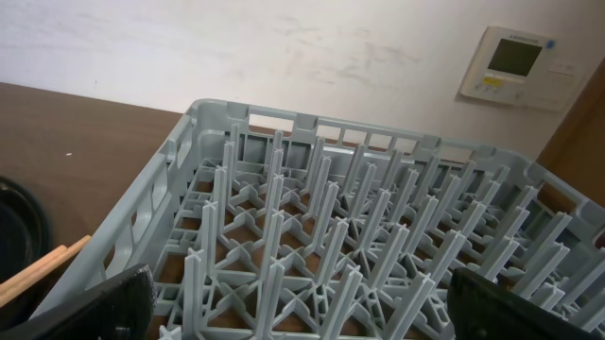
- How far should I advance the hand so its fingertips are level with the thin wooden chopstick near (28,279)? [metres] A rough figure will do. Number only.
= 0.10
- How far sideways must you move the gripper to be aligned with the thin wooden chopstick near (28,279)? [metres] A rough figure will do. Number only. Use signs: + is right.
= -0.20
